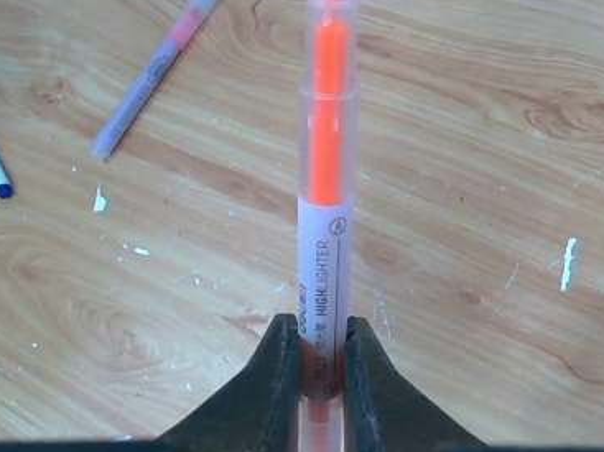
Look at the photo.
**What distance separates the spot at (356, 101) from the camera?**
Around 10.3 centimeters.

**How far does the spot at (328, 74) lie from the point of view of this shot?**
Around 9.9 centimeters.

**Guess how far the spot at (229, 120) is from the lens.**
Around 36.2 centimeters.

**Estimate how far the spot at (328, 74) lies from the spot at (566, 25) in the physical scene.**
Around 27.5 centimeters.

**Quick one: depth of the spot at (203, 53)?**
Around 37.8 centimeters.

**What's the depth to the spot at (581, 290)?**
Around 29.0 centimeters.

